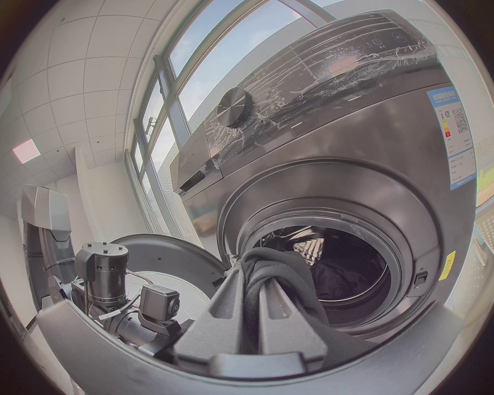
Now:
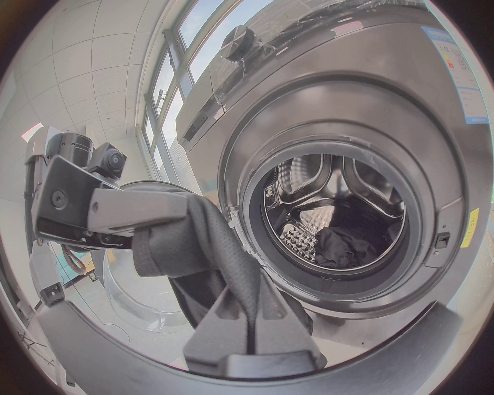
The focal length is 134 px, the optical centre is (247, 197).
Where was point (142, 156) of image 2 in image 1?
[131, 181]
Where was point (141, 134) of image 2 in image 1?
[130, 159]
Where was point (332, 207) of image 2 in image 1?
[322, 240]
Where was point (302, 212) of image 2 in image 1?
[295, 244]
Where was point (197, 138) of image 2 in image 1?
[194, 193]
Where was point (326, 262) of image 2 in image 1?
[322, 295]
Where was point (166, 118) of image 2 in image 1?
[156, 144]
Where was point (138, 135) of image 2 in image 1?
[127, 161]
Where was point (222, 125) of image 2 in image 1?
[220, 188]
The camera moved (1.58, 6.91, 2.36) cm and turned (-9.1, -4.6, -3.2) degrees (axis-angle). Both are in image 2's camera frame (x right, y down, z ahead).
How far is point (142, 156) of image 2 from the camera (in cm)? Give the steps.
Match in image 1: (131, 181)
Lens distortion: too large to triangulate
Depth ≈ 303.0 cm
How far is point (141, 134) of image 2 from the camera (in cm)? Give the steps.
Match in image 1: (130, 159)
Lens distortion: too large to triangulate
Depth ≈ 294.7 cm
